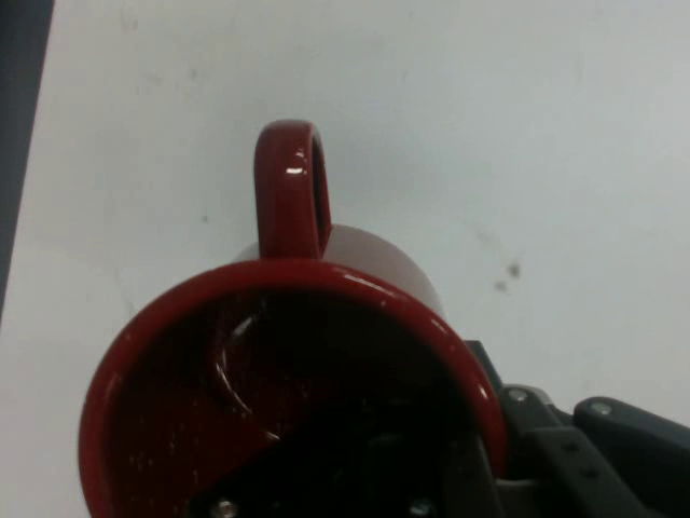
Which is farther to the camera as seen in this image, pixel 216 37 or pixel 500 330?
pixel 216 37

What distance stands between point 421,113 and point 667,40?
13.5 centimetres

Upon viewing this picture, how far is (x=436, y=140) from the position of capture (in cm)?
36.6

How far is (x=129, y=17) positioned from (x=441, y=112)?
203mm

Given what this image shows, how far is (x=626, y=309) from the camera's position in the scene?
0.337 m

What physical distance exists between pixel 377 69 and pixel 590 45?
0.116m

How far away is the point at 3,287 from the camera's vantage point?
0.402 metres

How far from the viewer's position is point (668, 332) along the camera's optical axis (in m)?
0.332

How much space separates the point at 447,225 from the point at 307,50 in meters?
0.134

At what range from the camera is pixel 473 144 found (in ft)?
1.187

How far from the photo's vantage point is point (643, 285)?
33.7 centimetres

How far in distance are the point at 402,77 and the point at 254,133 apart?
0.302 feet

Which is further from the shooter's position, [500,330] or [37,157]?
[37,157]

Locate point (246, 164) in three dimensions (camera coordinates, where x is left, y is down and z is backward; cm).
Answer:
(5.8, -5.5, -38.4)

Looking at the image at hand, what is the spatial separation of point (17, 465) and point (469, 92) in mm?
339

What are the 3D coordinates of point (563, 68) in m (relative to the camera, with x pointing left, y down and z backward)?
(-0.118, -0.103, -0.358)

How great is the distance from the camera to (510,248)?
35.1 centimetres

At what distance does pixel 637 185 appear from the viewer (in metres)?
0.344

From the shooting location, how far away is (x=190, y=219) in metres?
0.385

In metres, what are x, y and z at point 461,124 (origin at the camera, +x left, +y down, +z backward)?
(-0.065, -0.075, -0.364)
